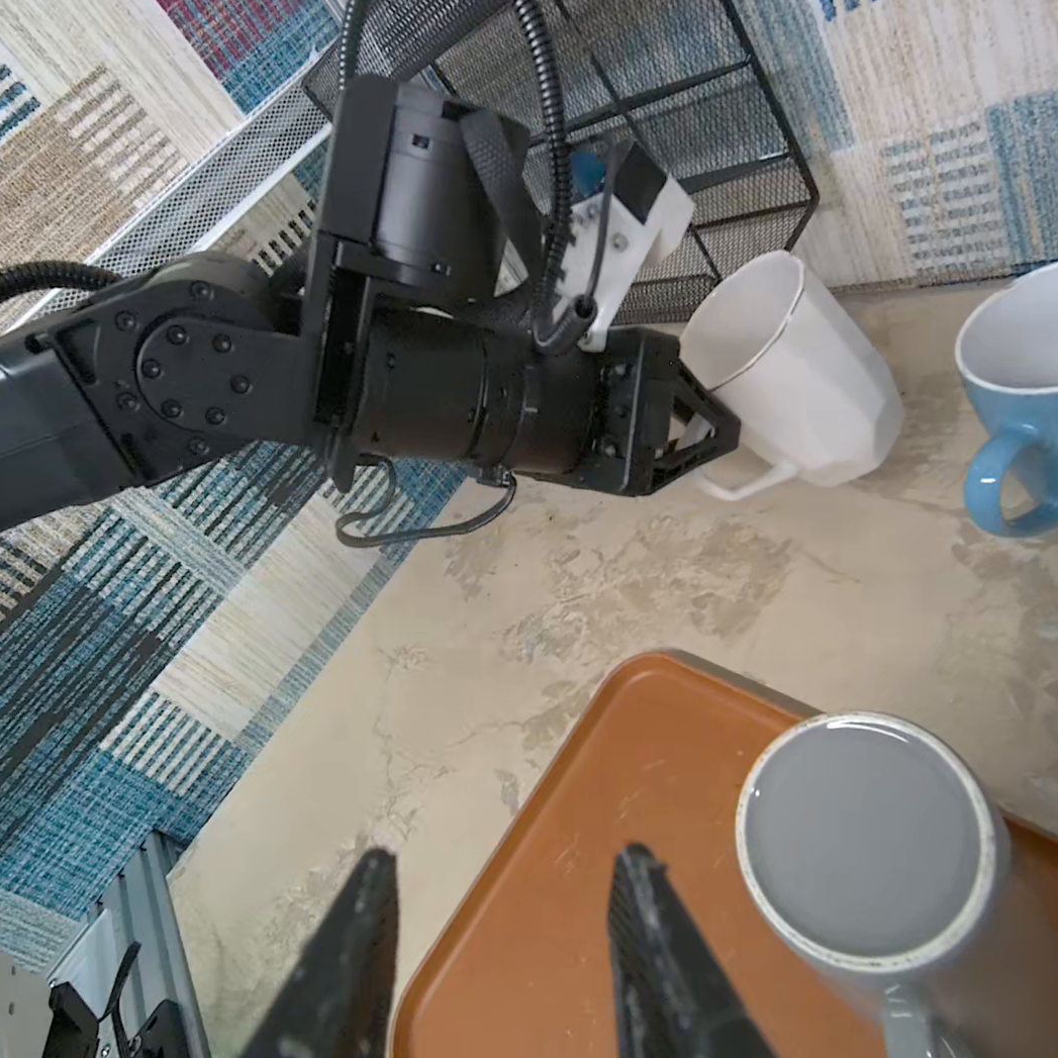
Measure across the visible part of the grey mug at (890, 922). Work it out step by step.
Physical size ≈ 6.5 cm
Endpoints: (818, 973), (1011, 840)
Apparent size = √((1011 - 818)² + (973 - 840)²) = 234 px
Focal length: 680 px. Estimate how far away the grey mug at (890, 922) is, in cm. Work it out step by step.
Distance = focal length × physical size / apparent size = 680 × 6.5 / 234 = 18.9 cm
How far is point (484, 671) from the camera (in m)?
0.554
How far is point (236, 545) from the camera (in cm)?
73.3
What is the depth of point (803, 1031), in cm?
28.2
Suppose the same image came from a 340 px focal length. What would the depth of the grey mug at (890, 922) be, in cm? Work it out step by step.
Distance = focal length × physical size / apparent size = 340 × 6.5 / 234 = 9.4 cm
